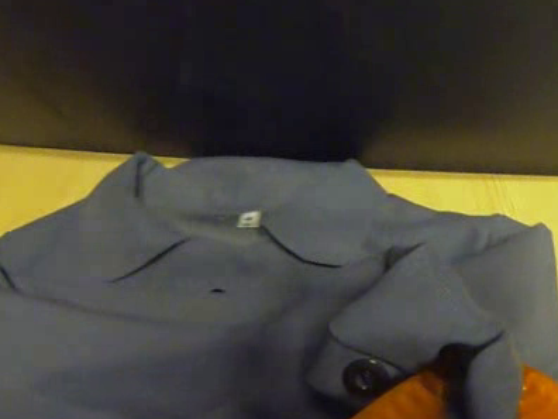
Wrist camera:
When point (x=500, y=254) and point (x=393, y=206) are compared by distance to the camera, the closer is point (x=500, y=254).
Along the camera's viewing axis, the grey shirt at (x=175, y=309) is 26.9 cm out.
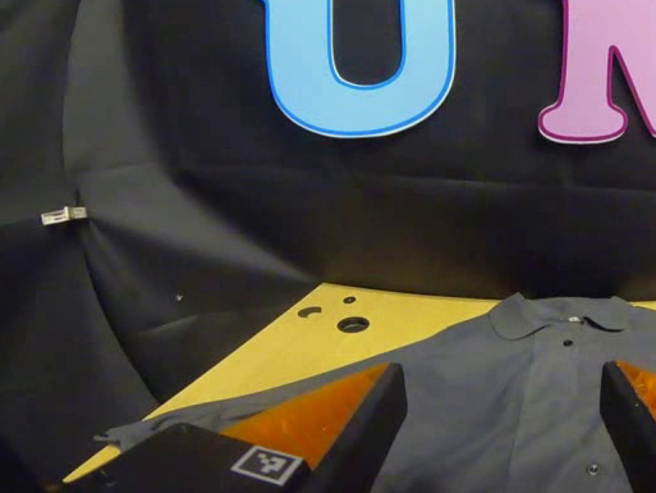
When the grey shirt at (x=519, y=434) and point (x=536, y=256) are compared by distance to the camera, the closer is the grey shirt at (x=519, y=434).
Along the camera's viewing axis, point (x=487, y=140) is 47.5 cm out.
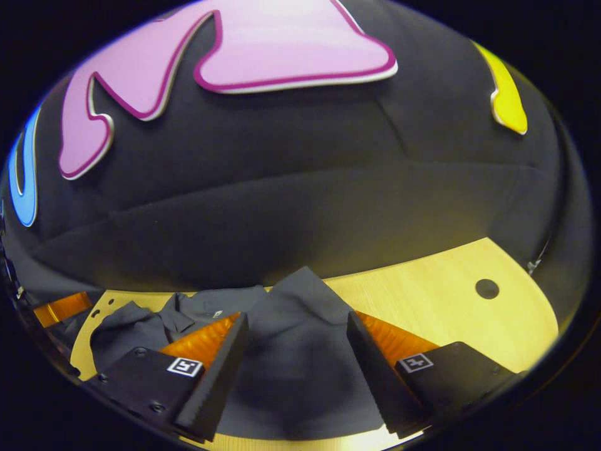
When point (x=140, y=186) and point (x=459, y=262) are compared by distance to the camera, the closer is point (x=140, y=186).
Along the camera's viewing axis, point (x=247, y=119) is 13.6 cm out.
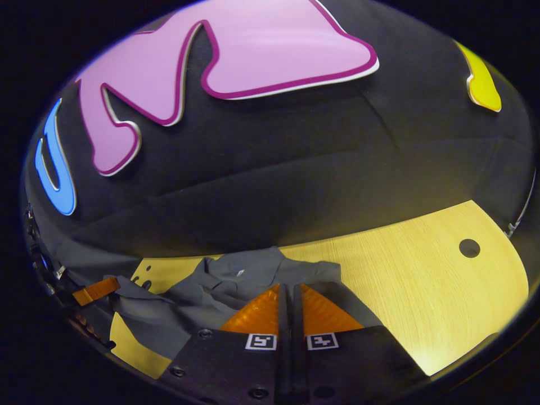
When point (x=183, y=208) and the garment at (x=220, y=287) are compared by distance to the camera, the closer is point (x=183, y=208).
Along the camera's viewing axis, point (x=396, y=127) is 15.5 cm out.
